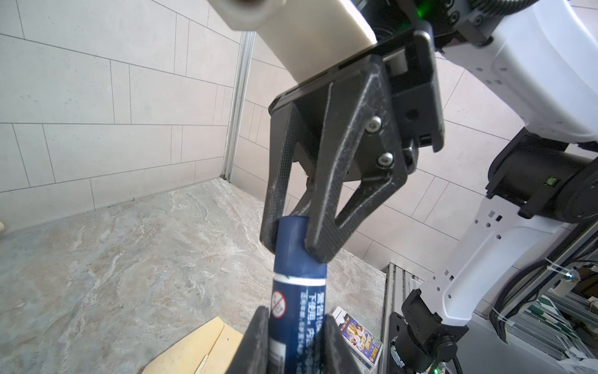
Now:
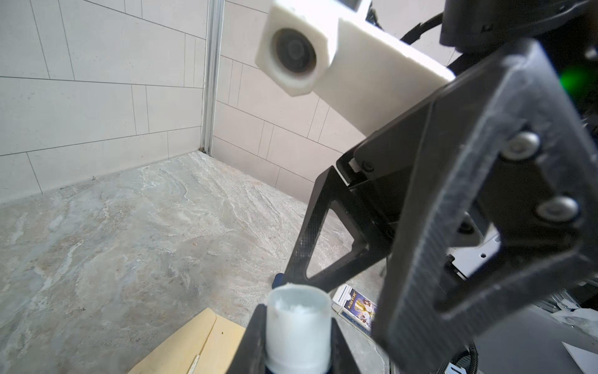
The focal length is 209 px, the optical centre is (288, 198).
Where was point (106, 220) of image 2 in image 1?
[142, 235]
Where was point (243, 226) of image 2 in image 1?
[253, 248]
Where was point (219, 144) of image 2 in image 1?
[238, 172]
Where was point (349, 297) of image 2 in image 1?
[343, 321]
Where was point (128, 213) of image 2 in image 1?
[159, 230]
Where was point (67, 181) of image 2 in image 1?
[114, 201]
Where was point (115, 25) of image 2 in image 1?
[165, 83]
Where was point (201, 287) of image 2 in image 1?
[213, 299]
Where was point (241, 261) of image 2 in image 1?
[248, 279]
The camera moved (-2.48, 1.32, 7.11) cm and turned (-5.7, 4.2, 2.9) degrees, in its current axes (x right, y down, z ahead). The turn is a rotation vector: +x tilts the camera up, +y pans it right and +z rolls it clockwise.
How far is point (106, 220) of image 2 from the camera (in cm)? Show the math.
Match in image 1: (142, 235)
Lens distortion: small
With the camera's turn undone = (142, 235) rotated by (5.7, -4.2, -2.9) degrees = (122, 223)
Parallax in x = 122 - 106 = 16 px
Pixels from centre = 122 - 288 = -166 px
Depth = (focal length * move right - pixels from centre * move ahead) / parallax = (209 * (-2.48) - (-166) * 7.11) / 16 = (-518.32 - (-1180.26)) / 16 = 661.94 / 16 = 41.4 cm
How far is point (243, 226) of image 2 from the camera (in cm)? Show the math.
Match in image 1: (253, 248)
Lens distortion: small
With the camera's turn undone = (253, 248) rotated by (5.7, -4.2, -2.9) degrees = (240, 229)
Parallax in x = 240 - 243 = -3 px, too small to triangulate
Depth by eye: about 51.4 cm
